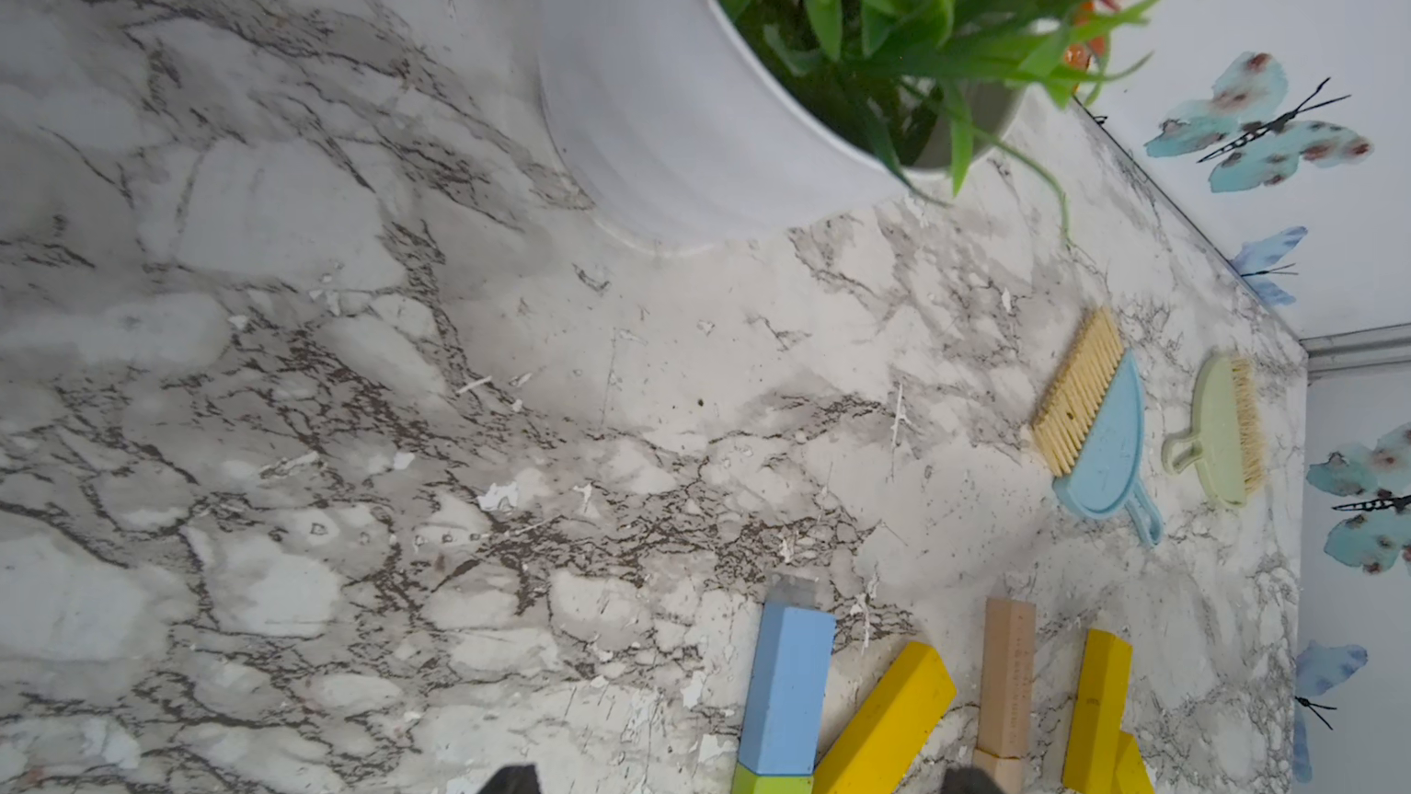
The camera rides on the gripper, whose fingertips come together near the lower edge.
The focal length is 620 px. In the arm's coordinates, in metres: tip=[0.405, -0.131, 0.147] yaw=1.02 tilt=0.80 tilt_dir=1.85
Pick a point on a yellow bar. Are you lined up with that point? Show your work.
Yellow bar: pixel (865, 765)
Going straight down, the gripper lands at: (504, 638)
Offset right in the picture ~ 0.147 m
Offset up in the picture ~ -0.064 m
Picture right, in the arm's axes = (cos(yaw), sin(yaw)) = (cos(1.02), sin(1.02)) = (0.523, 0.852)
Picture up, in the arm's axes = (-sin(yaw), cos(yaw)) = (-0.852, 0.523)
Move = offset right * picture right + offset up * picture up = 0.147 * (0.523, 0.852) + (-0.064) * (-0.852, 0.523) = (0.131, 0.092) m
Target = tip + move = (0.405, -0.131) + (0.131, 0.092) = (0.536, -0.039) m
Length of the move = sqrt(0.131**2 + 0.092**2) = 0.160 m
Lined up (within 0.02 m)? 0.160 >= 0.02, so no
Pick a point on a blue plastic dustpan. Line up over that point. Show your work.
Blue plastic dustpan: pixel (1097, 489)
Going straight down, the gripper lands at: (504, 638)
Offset right in the picture ~ 0.368 m
Offset up in the picture ~ 0.047 m
Picture right, in the arm's axes = (cos(yaw), sin(yaw)) = (cos(1.02), sin(1.02)) = (0.523, 0.852)
Picture up, in the arm's axes = (-sin(yaw), cos(yaw)) = (-0.852, 0.523)
Move = offset right * picture right + offset up * picture up = 0.368 * (0.523, 0.852) + 0.047 * (-0.852, 0.523) = (0.152, 0.338) m
Target = tip + move = (0.405, -0.131) + (0.152, 0.338) = (0.557, 0.207) m
Length of the move = sqrt(0.152**2 + 0.338**2) = 0.371 m
Lined up before the move (within 0.02 m)? 0.371 >= 0.02, so no
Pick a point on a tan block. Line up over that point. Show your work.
Tan block: pixel (1005, 693)
Going straight down, the gripper lands at: (504, 638)
Offset right in the picture ~ 0.252 m
Offset up in the picture ~ -0.053 m
Picture right, in the arm's axes = (cos(yaw), sin(yaw)) = (cos(1.02), sin(1.02)) = (0.523, 0.852)
Picture up, in the arm's axes = (-sin(yaw), cos(yaw)) = (-0.852, 0.523)
Move = offset right * picture right + offset up * picture up = 0.252 * (0.523, 0.852) + (-0.053) * (-0.852, 0.523) = (0.177, 0.187) m
Target = tip + move = (0.405, -0.131) + (0.177, 0.187) = (0.582, 0.056) m
Length of the move = sqrt(0.177**2 + 0.187**2) = 0.257 m
Lined up before the move (within 0.02 m)? 0.257 >= 0.02, so no
